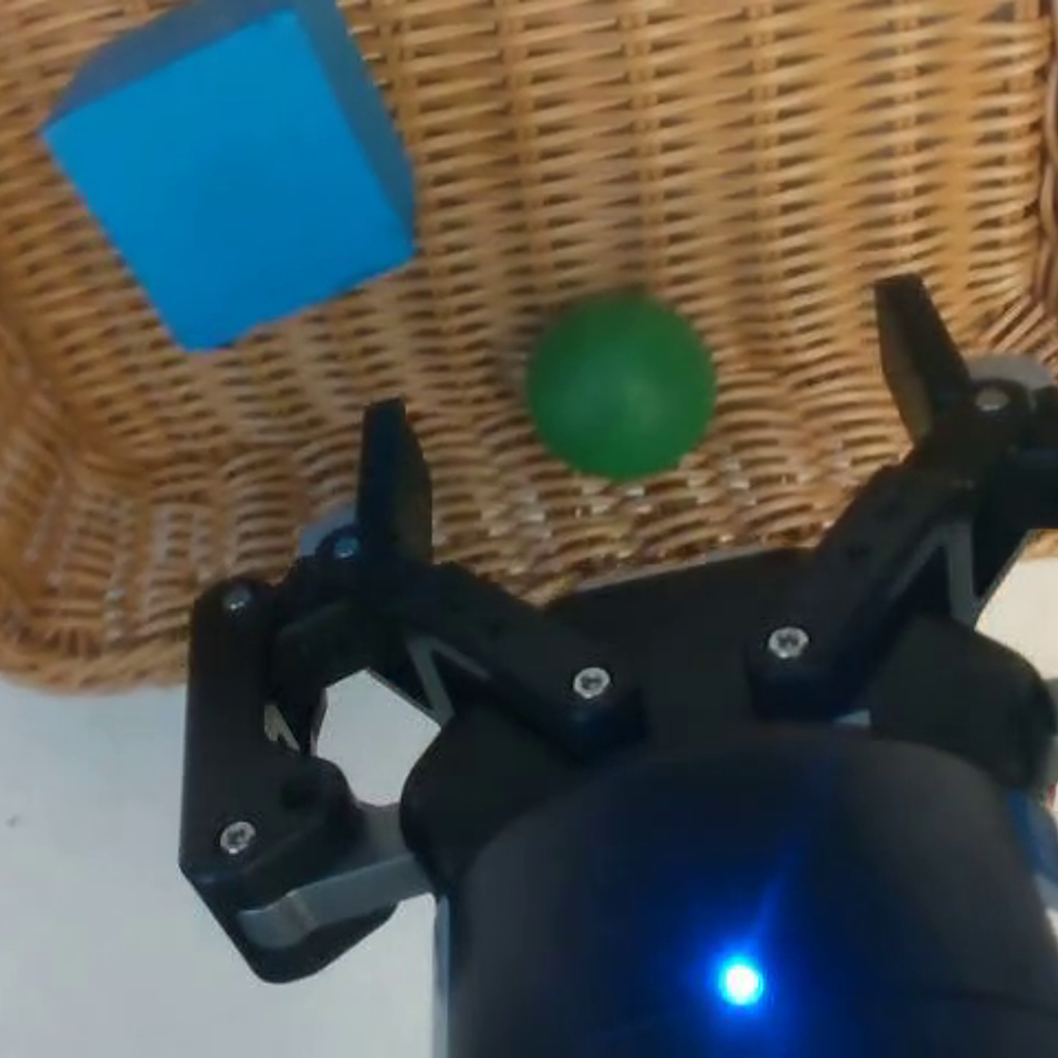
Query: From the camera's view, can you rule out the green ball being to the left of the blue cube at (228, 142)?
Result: yes
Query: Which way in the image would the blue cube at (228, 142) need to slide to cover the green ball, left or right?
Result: right
